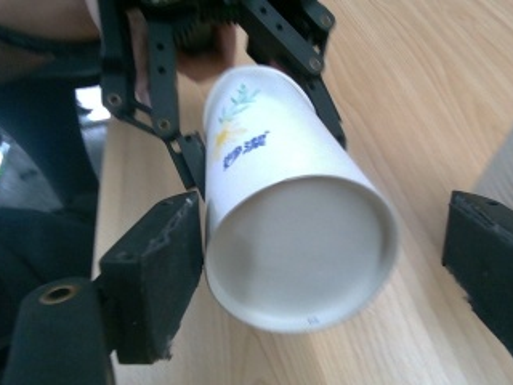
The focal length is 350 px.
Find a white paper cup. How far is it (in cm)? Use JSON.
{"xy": [302, 223], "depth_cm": 9.8}
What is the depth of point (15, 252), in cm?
29.4
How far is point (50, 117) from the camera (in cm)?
41.0
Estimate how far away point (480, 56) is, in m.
0.356
